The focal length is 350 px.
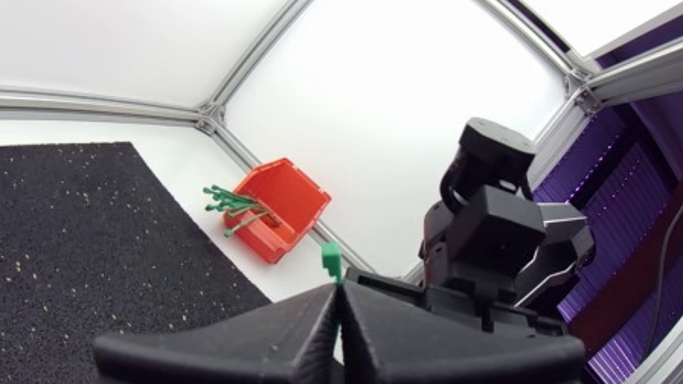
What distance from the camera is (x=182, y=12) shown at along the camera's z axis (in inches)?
22.75

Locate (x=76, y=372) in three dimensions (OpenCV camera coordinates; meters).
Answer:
(-0.232, 0.158, 0.206)

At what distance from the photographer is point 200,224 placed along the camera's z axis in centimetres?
55.6

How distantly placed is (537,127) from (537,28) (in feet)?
0.840

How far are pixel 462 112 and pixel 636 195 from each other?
8.245 ft

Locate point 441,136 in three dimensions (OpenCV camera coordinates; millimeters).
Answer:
(244, -136, 813)

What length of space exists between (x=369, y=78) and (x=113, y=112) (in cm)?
59.8

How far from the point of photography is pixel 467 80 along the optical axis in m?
0.782

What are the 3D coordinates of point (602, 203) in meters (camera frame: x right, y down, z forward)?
(2.073, 0.085, 2.173)

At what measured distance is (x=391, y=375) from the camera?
36 mm

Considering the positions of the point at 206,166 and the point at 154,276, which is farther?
the point at 206,166

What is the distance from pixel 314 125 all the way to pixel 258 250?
1.280 feet

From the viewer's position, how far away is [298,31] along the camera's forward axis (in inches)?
33.59

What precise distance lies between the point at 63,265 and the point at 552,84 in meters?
1.018

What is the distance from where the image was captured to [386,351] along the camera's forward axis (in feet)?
0.147

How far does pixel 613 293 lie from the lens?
1.685m

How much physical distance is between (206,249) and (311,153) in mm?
446

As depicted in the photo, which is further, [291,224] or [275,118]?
[275,118]

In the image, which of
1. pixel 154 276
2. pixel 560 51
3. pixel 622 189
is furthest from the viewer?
pixel 622 189

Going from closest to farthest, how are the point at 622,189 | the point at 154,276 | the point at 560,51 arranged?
the point at 154,276, the point at 560,51, the point at 622,189

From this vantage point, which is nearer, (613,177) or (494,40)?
(494,40)

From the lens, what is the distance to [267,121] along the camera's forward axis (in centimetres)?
90.1

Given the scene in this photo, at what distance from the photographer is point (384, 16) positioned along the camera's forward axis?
802mm
